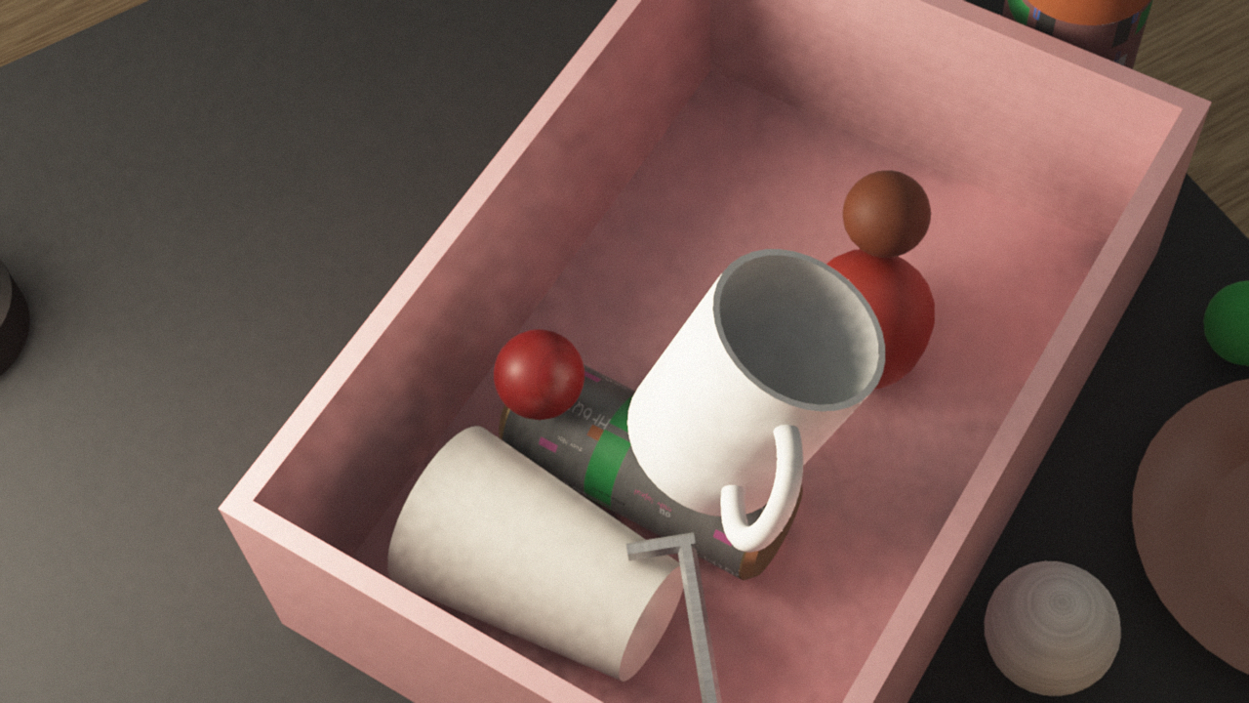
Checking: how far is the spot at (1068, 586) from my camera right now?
29.8 inches
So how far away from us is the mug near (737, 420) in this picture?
28.0 inches
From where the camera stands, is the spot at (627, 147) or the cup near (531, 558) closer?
The cup near (531, 558)
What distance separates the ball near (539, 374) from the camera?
30.7 inches
